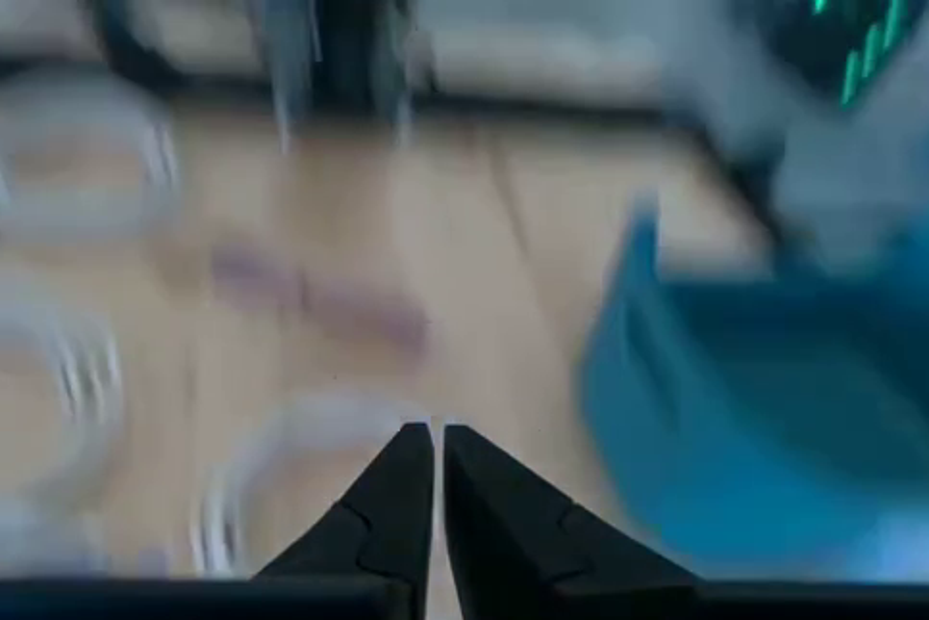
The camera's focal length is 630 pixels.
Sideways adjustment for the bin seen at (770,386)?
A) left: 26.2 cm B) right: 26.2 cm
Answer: B)
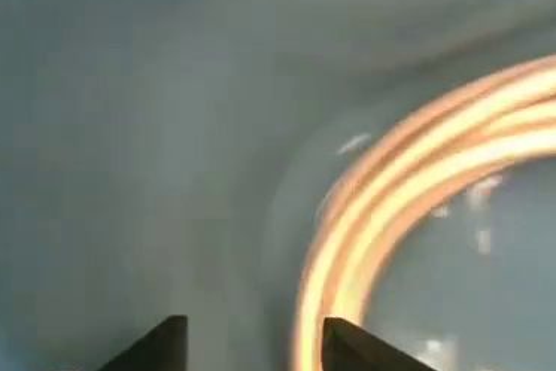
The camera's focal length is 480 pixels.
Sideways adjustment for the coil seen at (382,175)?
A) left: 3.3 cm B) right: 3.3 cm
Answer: B)
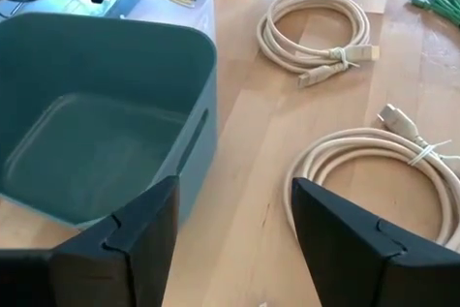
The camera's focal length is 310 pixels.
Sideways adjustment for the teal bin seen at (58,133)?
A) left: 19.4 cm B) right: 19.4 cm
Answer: A)
